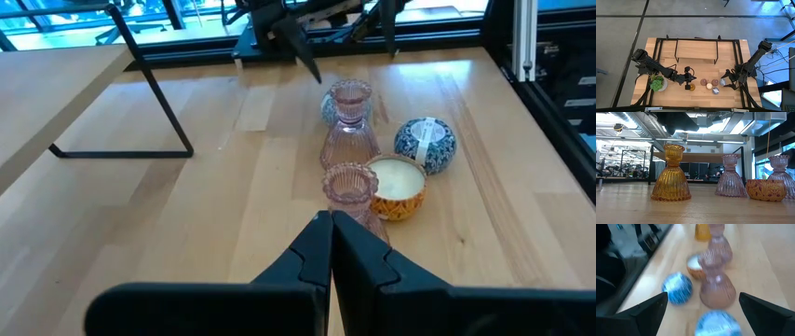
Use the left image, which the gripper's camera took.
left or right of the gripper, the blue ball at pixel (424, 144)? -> right
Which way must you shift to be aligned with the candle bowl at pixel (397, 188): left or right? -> right
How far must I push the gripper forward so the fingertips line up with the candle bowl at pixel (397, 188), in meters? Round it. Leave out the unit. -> 0.15
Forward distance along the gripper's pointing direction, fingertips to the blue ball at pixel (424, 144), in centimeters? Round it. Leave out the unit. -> 20
